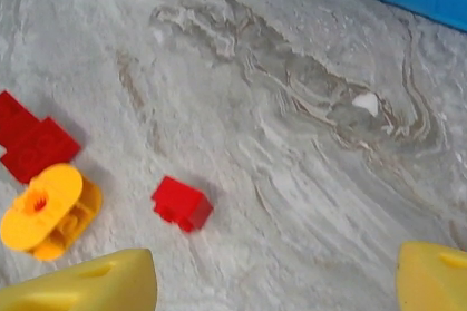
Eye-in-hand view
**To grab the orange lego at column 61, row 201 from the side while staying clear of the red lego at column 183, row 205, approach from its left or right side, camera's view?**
left

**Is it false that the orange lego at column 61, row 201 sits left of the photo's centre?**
no

